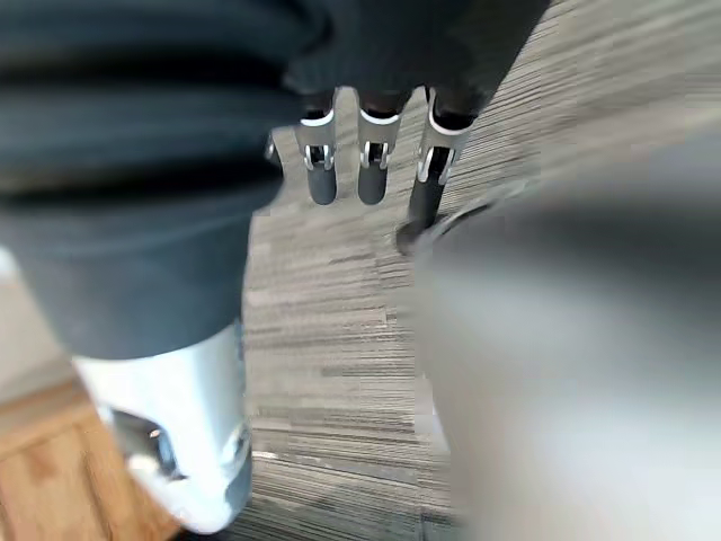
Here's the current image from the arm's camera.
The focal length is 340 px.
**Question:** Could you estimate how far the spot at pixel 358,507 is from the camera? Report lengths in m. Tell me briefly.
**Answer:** The range from the camera to the spot at pixel 358,507 is 0.76 meters.

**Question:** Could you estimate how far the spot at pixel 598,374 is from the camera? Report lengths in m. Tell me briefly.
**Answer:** The range from the camera to the spot at pixel 598,374 is 0.09 meters.

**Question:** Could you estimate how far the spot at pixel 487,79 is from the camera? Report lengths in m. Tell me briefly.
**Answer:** The range from the camera to the spot at pixel 487,79 is 0.07 meters.

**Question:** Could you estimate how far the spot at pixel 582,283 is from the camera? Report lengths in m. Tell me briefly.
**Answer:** The range from the camera to the spot at pixel 582,283 is 0.09 meters.

